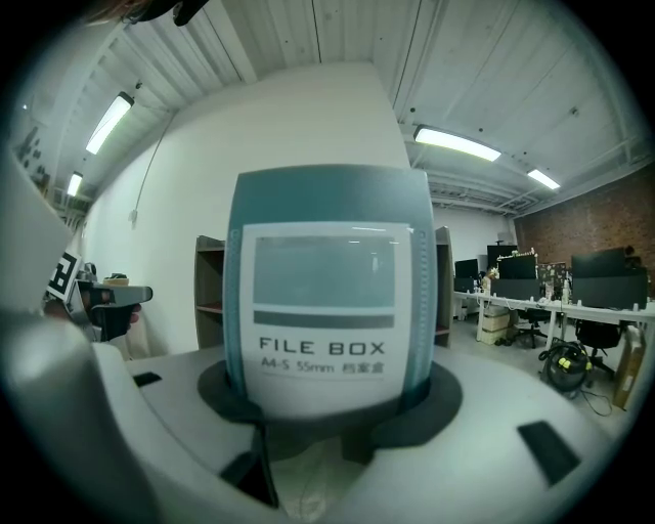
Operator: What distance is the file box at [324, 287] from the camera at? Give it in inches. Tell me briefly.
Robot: I'd say 2.3 inches.
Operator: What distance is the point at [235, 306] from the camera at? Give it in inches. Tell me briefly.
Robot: I'd say 2.4 inches.
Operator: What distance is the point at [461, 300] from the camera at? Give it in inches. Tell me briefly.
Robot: I'd say 102.9 inches.
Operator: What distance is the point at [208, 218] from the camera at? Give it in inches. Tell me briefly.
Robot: I'd say 24.5 inches.
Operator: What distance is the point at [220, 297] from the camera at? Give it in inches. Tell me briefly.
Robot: I'd say 22.4 inches.
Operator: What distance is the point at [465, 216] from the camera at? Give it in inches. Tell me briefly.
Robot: I'd say 115.0 inches.
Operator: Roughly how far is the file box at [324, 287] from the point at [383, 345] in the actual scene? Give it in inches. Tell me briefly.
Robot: Roughly 1.3 inches in a straight line.
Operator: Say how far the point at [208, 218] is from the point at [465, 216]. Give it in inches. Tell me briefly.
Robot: It's about 181.2 inches.
